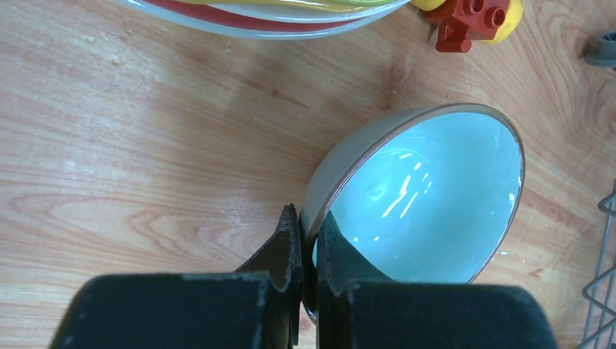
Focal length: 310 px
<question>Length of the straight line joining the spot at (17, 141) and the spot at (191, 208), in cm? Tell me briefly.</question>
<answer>Approximately 7.2 cm.</answer>
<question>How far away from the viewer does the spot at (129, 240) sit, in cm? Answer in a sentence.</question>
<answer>I'd say 15.1 cm.</answer>
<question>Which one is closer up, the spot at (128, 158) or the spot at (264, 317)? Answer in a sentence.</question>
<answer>That's the spot at (264, 317).</answer>
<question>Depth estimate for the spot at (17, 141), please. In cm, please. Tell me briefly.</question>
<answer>About 12.1 cm from the camera.</answer>
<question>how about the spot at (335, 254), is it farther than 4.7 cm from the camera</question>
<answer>Yes</answer>
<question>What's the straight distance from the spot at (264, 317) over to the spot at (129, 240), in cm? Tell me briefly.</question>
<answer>approx 14.8 cm</answer>
